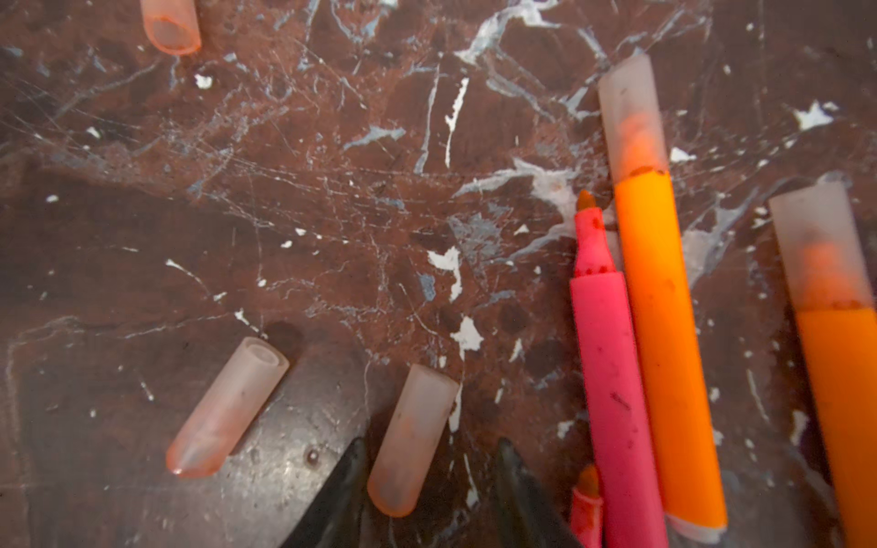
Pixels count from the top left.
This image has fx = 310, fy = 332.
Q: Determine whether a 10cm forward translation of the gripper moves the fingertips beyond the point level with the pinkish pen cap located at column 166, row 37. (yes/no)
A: yes
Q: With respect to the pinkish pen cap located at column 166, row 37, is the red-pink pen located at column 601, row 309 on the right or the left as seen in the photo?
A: right
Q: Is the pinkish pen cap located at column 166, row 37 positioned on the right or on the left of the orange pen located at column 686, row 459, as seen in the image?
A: left
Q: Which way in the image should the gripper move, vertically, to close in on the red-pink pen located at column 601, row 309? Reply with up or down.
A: up
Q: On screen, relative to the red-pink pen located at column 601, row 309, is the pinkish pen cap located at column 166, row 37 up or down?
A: up
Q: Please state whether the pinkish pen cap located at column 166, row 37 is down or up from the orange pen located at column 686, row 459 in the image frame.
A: up
